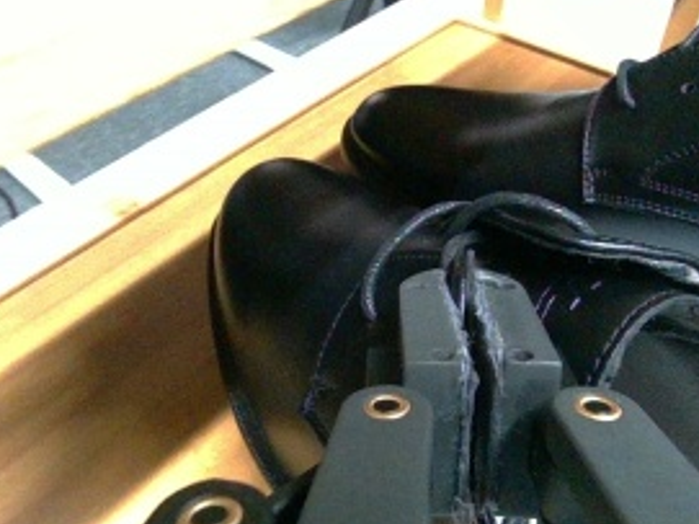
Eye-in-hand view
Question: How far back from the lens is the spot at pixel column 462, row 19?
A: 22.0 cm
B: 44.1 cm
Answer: B: 44.1 cm

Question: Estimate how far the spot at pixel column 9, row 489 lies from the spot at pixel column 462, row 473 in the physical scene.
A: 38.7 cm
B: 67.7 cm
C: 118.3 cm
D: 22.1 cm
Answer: D: 22.1 cm

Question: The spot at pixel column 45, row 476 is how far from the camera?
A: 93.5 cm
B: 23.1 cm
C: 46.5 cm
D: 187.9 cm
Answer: B: 23.1 cm

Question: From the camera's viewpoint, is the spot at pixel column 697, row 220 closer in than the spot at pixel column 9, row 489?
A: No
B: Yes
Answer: B: Yes

